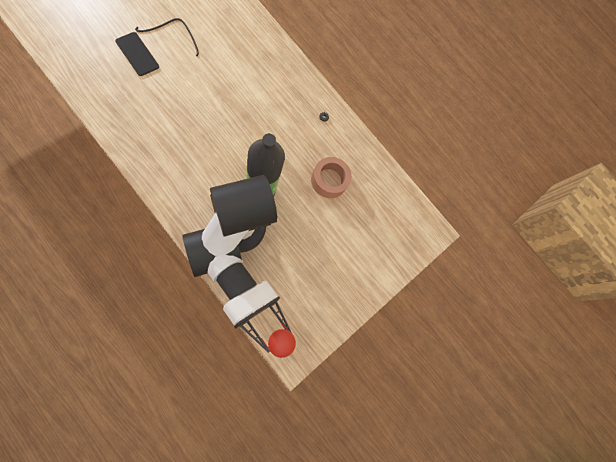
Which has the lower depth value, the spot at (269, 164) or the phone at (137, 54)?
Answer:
Comparing the spot at (269, 164) and the phone at (137, 54), the smaller distance from the camera belongs to the spot at (269, 164).
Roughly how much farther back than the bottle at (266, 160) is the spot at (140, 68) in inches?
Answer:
Taking the bottle at (266, 160) as the reference, the spot at (140, 68) is farther away by 10.9 inches.
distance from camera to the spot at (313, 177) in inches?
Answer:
The range from the camera to the spot at (313, 177) is 44.2 inches.
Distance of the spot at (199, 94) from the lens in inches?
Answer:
The z-distance from the camera to the spot at (199, 94) is 46.0 inches.
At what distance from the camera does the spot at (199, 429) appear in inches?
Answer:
From where the picture was taken, the spot at (199, 429) is about 62.9 inches away.
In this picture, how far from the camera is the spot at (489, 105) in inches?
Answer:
The distance from the camera to the spot at (489, 105) is 90.4 inches.
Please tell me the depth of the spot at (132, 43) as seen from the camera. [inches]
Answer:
From where the picture was taken, the spot at (132, 43) is about 45.7 inches away.
